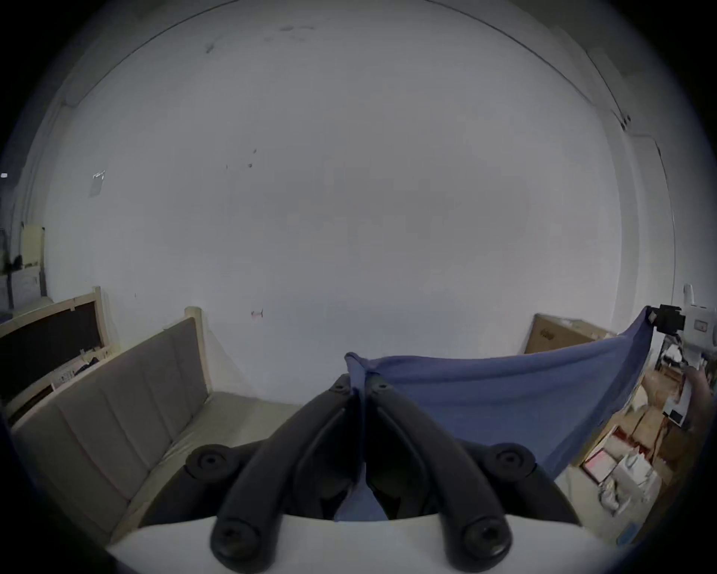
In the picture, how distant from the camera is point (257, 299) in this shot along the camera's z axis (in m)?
0.71

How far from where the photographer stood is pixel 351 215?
68.7 centimetres

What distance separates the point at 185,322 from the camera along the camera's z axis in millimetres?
602

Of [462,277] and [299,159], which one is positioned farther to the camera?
[462,277]

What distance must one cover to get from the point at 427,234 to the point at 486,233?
0.882ft

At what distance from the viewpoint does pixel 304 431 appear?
0.06m

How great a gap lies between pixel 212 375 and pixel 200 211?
2.264 feet

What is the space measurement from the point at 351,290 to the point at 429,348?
38.6 cm

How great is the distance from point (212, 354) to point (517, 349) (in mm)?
1427

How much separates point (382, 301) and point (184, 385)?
0.80 meters

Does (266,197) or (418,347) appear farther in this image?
(418,347)

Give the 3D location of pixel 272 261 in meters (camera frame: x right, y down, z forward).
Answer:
(-0.297, -0.090, 0.691)

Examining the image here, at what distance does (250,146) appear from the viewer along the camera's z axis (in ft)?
1.99

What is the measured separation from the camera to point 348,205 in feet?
2.23

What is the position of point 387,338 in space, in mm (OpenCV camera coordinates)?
(106, 186, 771)

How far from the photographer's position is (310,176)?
651mm

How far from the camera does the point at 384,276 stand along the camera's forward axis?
0.73 m

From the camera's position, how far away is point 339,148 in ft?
2.10

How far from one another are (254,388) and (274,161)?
0.90 metres

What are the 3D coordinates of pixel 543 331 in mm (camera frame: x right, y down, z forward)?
(894, 209, 757)
